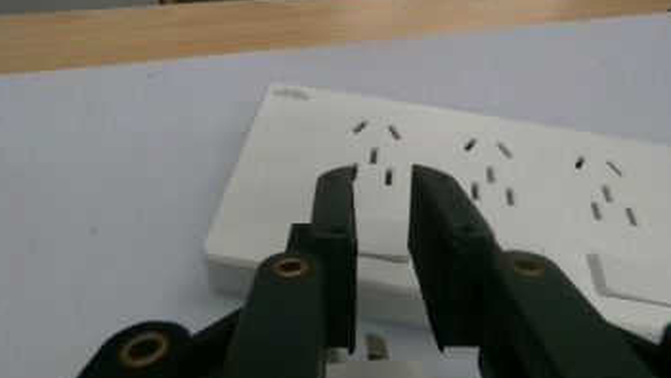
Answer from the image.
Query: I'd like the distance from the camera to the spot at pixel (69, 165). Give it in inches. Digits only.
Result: 6.8
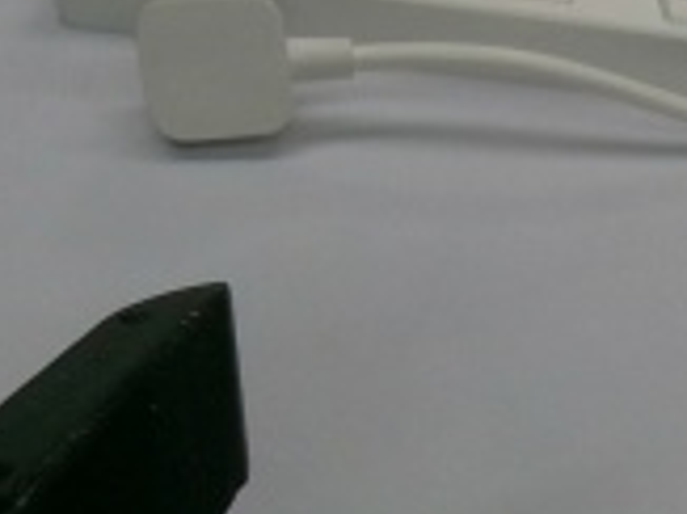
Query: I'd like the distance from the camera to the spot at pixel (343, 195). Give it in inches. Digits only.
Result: 9.8
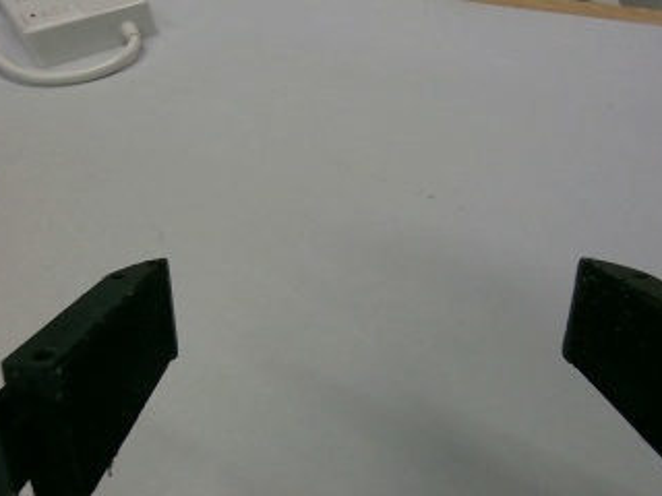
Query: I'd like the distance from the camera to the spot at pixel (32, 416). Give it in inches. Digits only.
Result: 2.2
